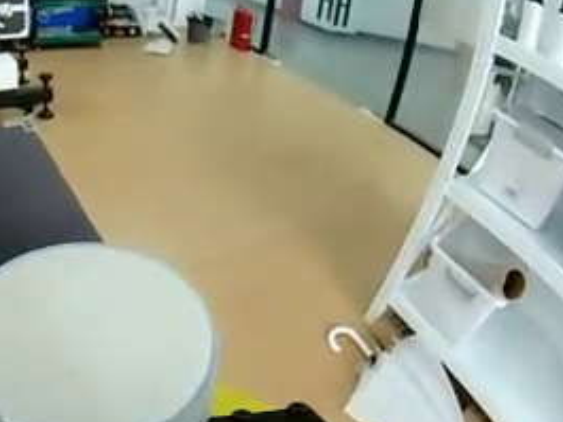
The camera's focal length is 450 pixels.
relative depth the spot at [383, 45] wrt the cap at pixel [83, 359]:
3.28m
viewer distance to the spot at [147, 56]:
3.40m
the spot at [224, 223] farther than the spot at [340, 384] by:
0.52m
sensor-to-spot at [266, 43] distance:
4.21m
estimated depth of the spot at [447, 79]:
3.03m
straight-line distance the spot at [224, 223] to the cap at pixel [83, 359]:
1.76m
3D distance between the spot at [147, 56] and the spot at [447, 79]:
2.35m
estimated depth of the spot at [96, 13]:
3.50m
